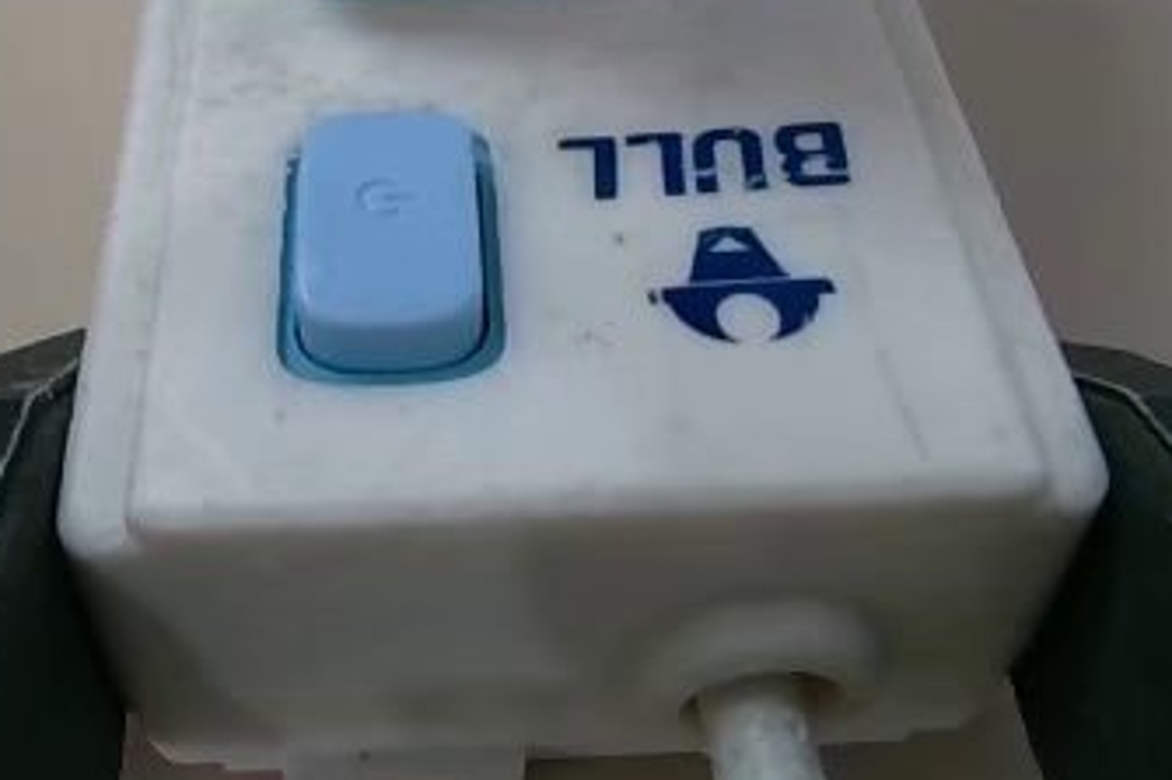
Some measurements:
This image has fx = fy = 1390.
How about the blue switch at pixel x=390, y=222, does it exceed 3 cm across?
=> no
